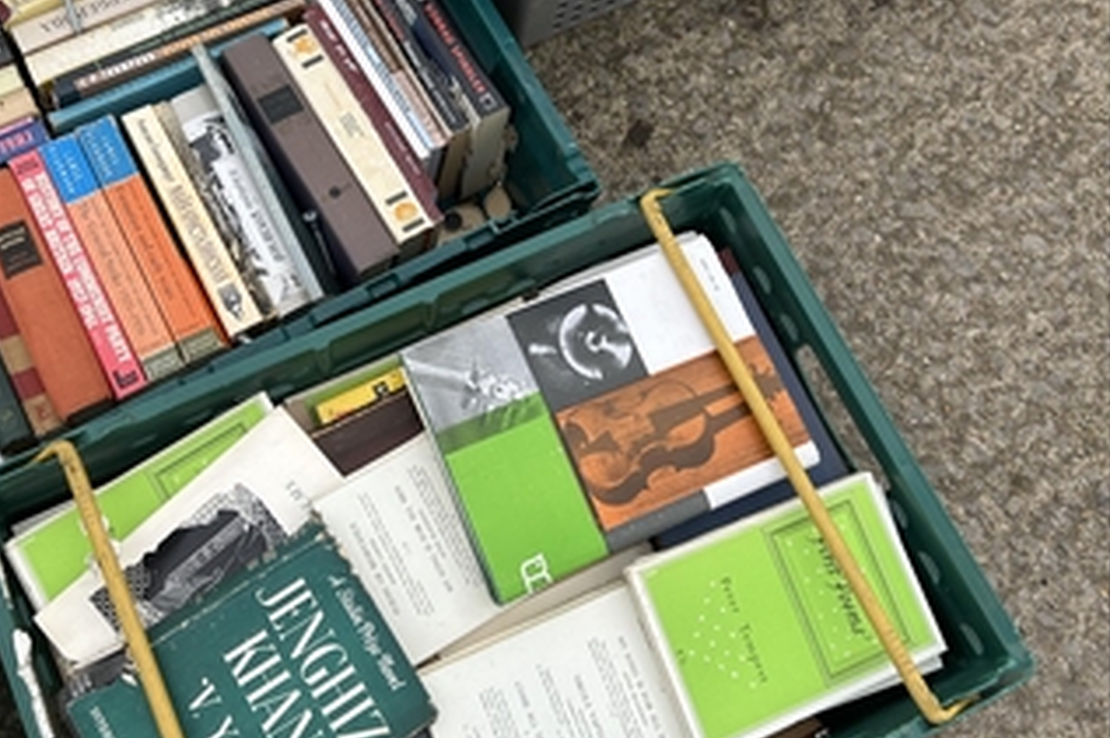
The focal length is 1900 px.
Straight-line distance, the green highlighted book cover at (782,617) to the hardback book at (253,708)? No need to be exact. Write numbers in words. Answer: thirty-three centimetres
Tell me the distance from the viewpoint to the green highlighted book cover at (782,617). No need to be exact. Write numbers in words. Answer: one hundred seventeen centimetres
Give me the range from the camera to the hardback book at (253,708). No need to be exact. Write numbers in words. Answer: one hundred twelve centimetres
